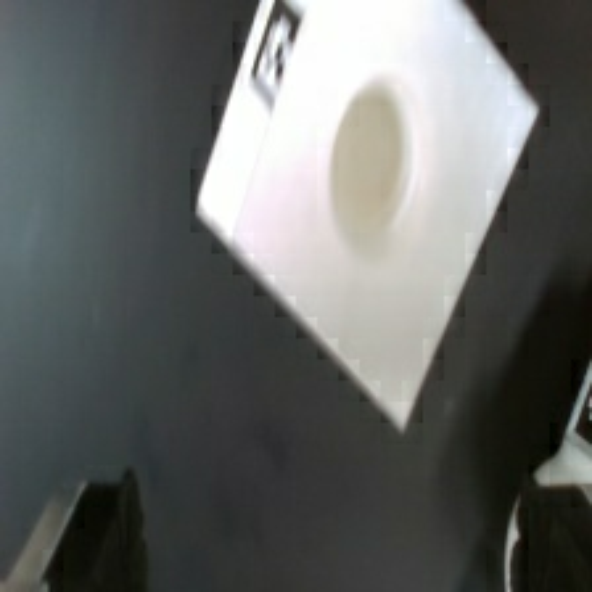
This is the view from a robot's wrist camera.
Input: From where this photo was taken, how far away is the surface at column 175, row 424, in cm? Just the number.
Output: 18.4
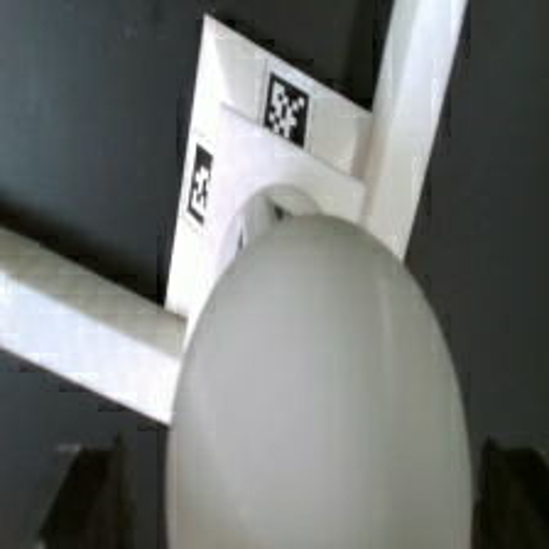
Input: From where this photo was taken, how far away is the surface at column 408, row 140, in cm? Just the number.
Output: 17.3
